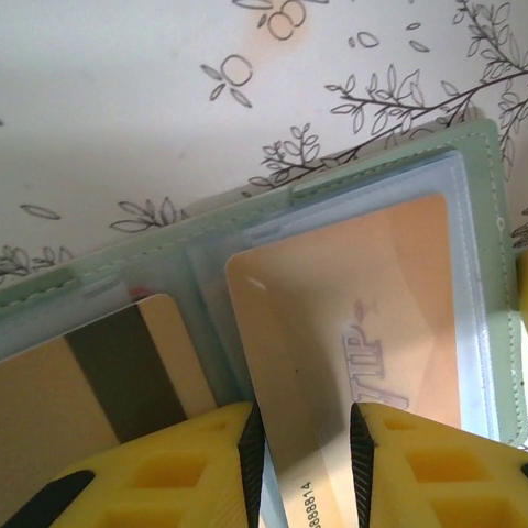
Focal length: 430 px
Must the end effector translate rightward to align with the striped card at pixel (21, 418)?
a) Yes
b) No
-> b) No
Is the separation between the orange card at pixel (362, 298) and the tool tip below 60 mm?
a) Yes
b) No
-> a) Yes
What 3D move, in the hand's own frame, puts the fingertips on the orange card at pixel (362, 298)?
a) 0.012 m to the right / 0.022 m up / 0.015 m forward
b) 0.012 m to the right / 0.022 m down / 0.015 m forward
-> a) 0.012 m to the right / 0.022 m up / 0.015 m forward
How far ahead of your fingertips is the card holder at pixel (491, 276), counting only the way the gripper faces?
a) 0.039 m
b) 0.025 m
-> a) 0.039 m
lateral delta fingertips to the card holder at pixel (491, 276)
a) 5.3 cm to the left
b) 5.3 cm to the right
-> b) 5.3 cm to the right
